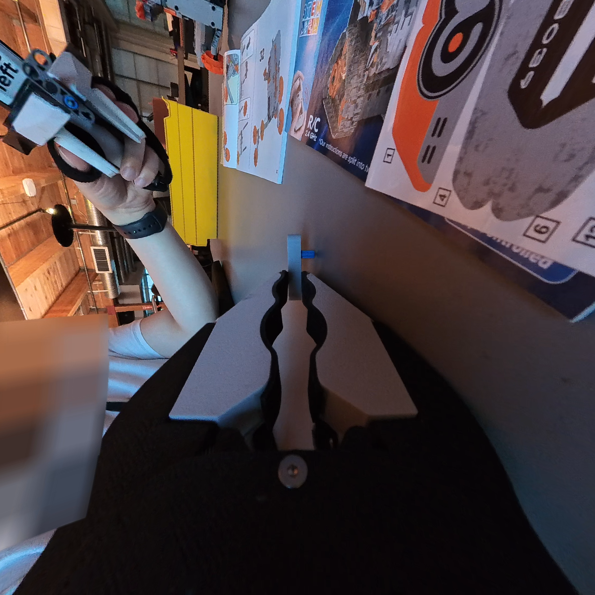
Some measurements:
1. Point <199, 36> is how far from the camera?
Roughly 19.1 inches from the viewpoint.
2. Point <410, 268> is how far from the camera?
Roughly 3.3 inches from the viewpoint.
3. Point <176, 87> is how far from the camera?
Roughly 79.0 inches from the viewpoint.
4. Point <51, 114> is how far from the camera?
Roughly 5.7 inches from the viewpoint.
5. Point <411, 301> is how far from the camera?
Roughly 3.4 inches from the viewpoint.
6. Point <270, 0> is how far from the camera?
Roughly 7.9 inches from the viewpoint.
